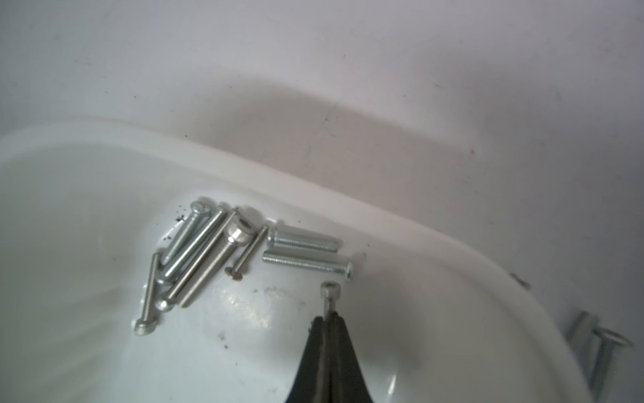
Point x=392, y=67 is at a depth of 11.4 centimeters.
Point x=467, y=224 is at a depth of 11.0 centimeters.
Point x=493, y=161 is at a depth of 11.1 centimeters.
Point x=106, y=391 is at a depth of 11.1 centimeters.
